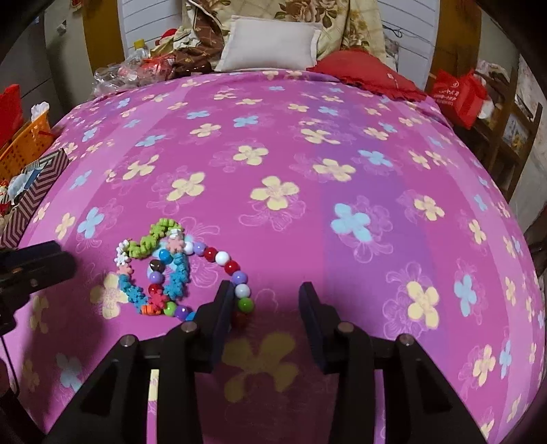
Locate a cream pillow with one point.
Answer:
(270, 44)

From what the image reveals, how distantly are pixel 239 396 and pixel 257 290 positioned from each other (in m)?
0.068

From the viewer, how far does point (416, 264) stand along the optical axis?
13.7cm

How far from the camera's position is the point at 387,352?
6.3cm

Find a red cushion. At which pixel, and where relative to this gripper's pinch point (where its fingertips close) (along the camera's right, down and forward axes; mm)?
(369, 73), offset (320, -522, 305)

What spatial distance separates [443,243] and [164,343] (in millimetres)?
230

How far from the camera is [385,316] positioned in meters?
0.115

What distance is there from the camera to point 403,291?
0.407ft

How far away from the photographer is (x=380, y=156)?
0.224 metres

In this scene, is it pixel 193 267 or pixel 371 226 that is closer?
pixel 193 267

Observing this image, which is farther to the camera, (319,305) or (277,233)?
(277,233)

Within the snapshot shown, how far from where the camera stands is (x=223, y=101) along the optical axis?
1.070 feet

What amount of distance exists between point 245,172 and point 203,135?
0.348ft

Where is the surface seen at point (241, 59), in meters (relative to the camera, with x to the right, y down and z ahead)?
(-0.090, -0.702, 0.621)

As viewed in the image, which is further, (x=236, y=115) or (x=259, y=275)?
(x=236, y=115)

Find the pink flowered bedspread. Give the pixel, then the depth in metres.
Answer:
(291, 164), 0.205 metres

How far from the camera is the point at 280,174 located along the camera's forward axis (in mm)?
195

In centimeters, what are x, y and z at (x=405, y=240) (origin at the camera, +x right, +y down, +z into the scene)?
(12.2, 0.6, 15.0)

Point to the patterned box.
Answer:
(32, 191)

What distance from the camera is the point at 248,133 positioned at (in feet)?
0.802

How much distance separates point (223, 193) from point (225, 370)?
13.9 cm
